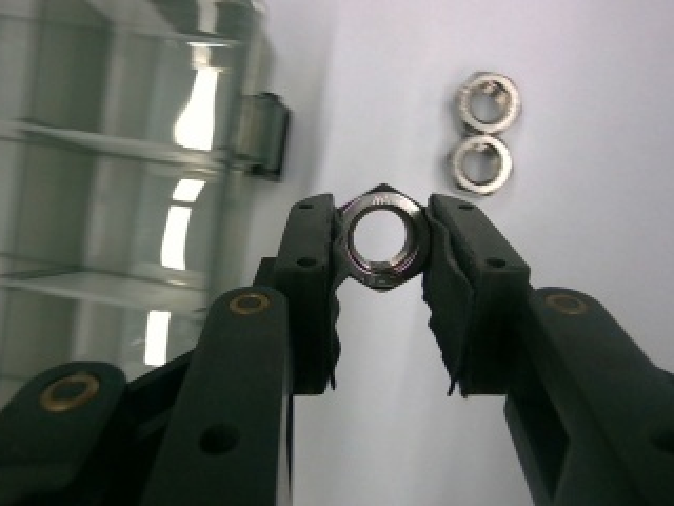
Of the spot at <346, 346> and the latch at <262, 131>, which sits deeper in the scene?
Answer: The spot at <346, 346>.
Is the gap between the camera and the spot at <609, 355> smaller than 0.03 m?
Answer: No.
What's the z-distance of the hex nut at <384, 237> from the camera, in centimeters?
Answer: 17 cm.
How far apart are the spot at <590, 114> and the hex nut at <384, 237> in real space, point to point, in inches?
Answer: 3 in.
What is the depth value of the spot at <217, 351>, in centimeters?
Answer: 6 cm.
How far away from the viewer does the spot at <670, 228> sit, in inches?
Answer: 6 in.
